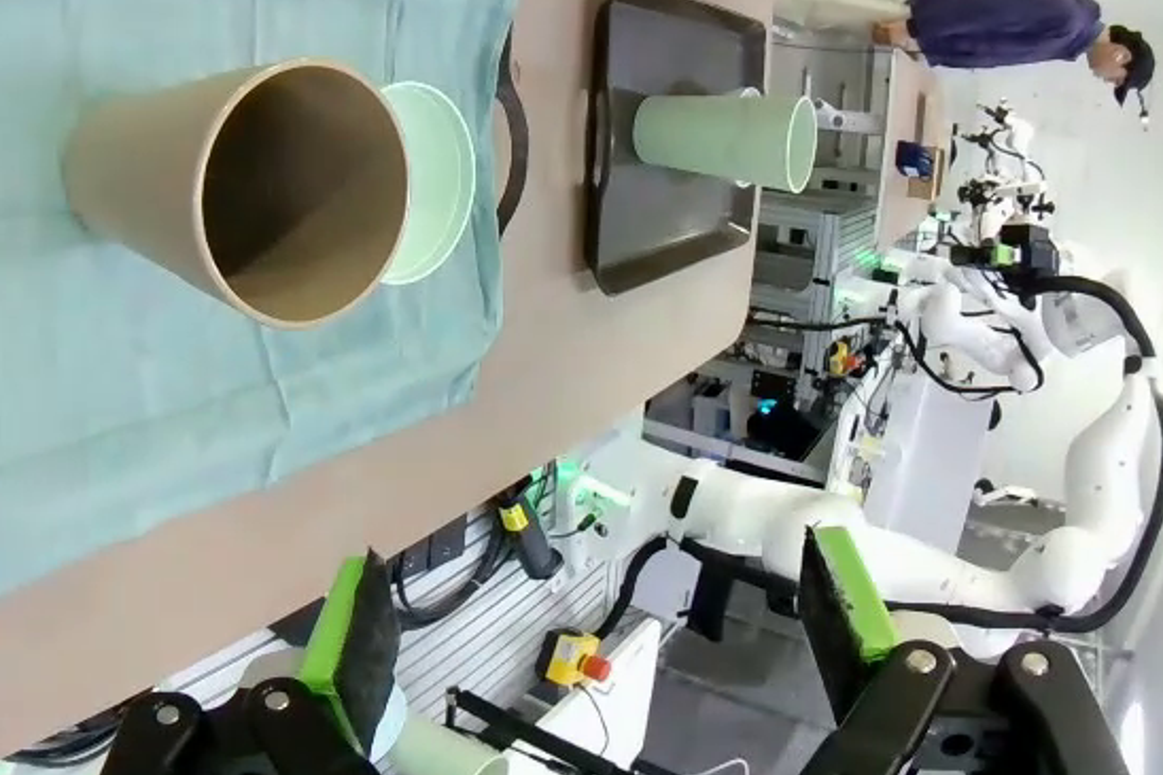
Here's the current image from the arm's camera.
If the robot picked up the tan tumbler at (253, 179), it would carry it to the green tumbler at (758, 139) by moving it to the right in the frame.
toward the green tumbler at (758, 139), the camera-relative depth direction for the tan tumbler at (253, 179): farther
